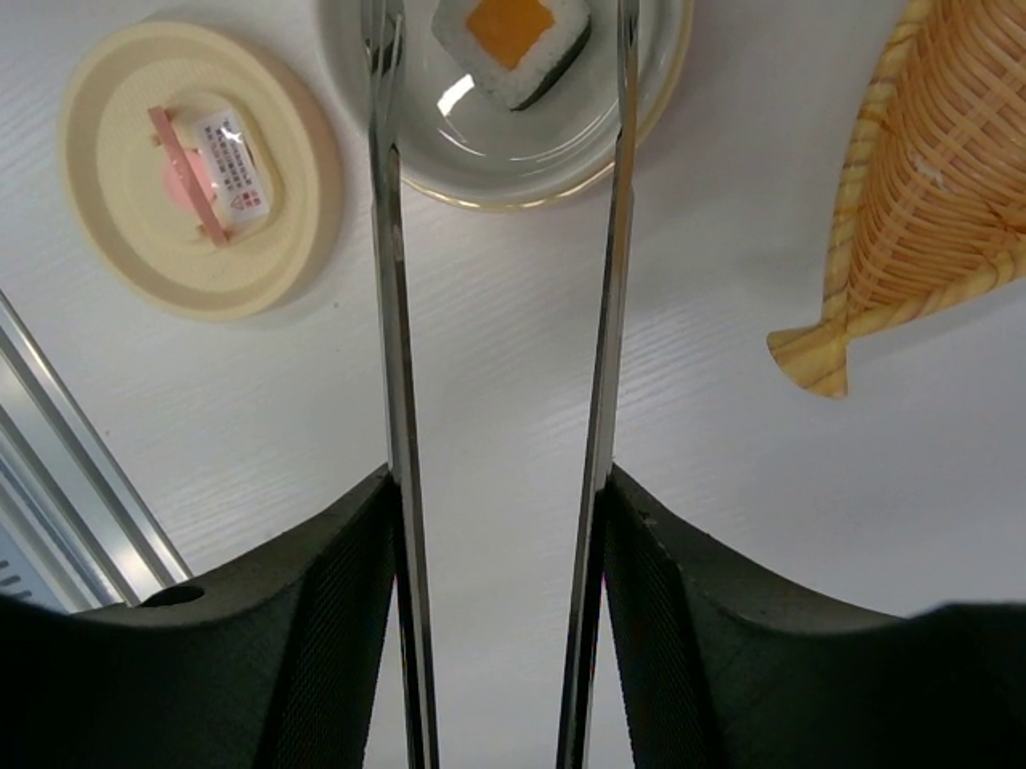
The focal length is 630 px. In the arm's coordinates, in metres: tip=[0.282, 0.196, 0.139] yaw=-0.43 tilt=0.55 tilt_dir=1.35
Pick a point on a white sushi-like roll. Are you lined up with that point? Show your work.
White sushi-like roll: pixel (513, 36)
Going straight down, the gripper lands at: (540, 341)
Gap right in the image ≈ -0.008 m
Gap up in the image ≈ 0.109 m
Image right, in the arm's axes = (cos(yaw), sin(yaw)) = (cos(-0.43), sin(-0.43)) = (0.909, -0.417)
Image up, in the arm's axes = (-sin(yaw), cos(yaw)) = (0.417, 0.909)
Move = gap right × image right + gap up × image up = -0.008 × (0.909, -0.417) + 0.109 × (0.417, 0.909) = (0.038, 0.102) m
New position = tip + move = (0.282, 0.196) + (0.038, 0.102) = (0.320, 0.298) m
Distance to move = √(0.038² + 0.102²) = 0.109 m
Lined up (within 0.02 m)? 0.109 ≥ 0.02, so no
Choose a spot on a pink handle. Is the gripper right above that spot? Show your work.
Pink handle: pixel (188, 175)
Going straight down, the gripper lands at: (540, 341)
Gap right in the image ≈ -0.138 m
Gap up in the image ≈ 0.066 m
Image right, in the arm's axes = (cos(yaw), sin(yaw)) = (cos(-0.43), sin(-0.43)) = (0.909, -0.417)
Image up, in the arm's axes = (-sin(yaw), cos(yaw)) = (0.417, 0.909)
Move = gap right × image right + gap up × image up = -0.138 × (0.909, -0.417) + 0.066 × (0.417, 0.909) = (-0.098, 0.118) m
New position = tip + move = (0.282, 0.196) + (-0.098, 0.118) = (0.184, 0.314) m
Distance to move = √((-0.098)² + 0.118²) = 0.153 m
Lined up (within 0.02 m)? 0.153 ≥ 0.02, so no
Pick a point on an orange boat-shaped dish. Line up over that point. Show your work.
Orange boat-shaped dish: pixel (922, 193)
Going straight down, the gripper lands at: (540, 341)
Gap right in the image ≈ 0.132 m
Gap up in the image ≈ 0.064 m
Image right, in the arm's axes = (cos(yaw), sin(yaw)) = (cos(-0.43), sin(-0.43)) = (0.909, -0.417)
Image up, in the arm's axes = (-sin(yaw), cos(yaw)) = (0.417, 0.909)
Move = gap right × image right + gap up × image up = 0.132 × (0.909, -0.417) + 0.064 × (0.417, 0.909) = (0.147, 0.003) m
New position = tip + move = (0.282, 0.196) + (0.147, 0.003) = (0.429, 0.199) m
Distance to move = √(0.147² + 0.003²) = 0.147 m
Lined up to begin with (within 0.02 m)? 0.147 ≥ 0.02, so no
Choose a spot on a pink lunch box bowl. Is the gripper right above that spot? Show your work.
Pink lunch box bowl: pixel (247, 242)
Going straight down, the gripper lands at: (540, 341)
Gap right in the image ≈ -0.123 m
Gap up in the image ≈ 0.039 m
Image right, in the arm's axes = (cos(yaw), sin(yaw)) = (cos(-0.43), sin(-0.43)) = (0.909, -0.417)
Image up, in the arm's axes = (-sin(yaw), cos(yaw)) = (0.417, 0.909)
Move = gap right × image right + gap up × image up = -0.123 × (0.909, -0.417) + 0.039 × (0.417, 0.909) = (-0.096, 0.087) m
New position = tip + move = (0.282, 0.196) + (-0.096, 0.087) = (0.186, 0.283) m
Distance to move = √((-0.096)² + 0.087²) = 0.130 m
Lined up (within 0.02 m)? 0.130 ≥ 0.02, so no
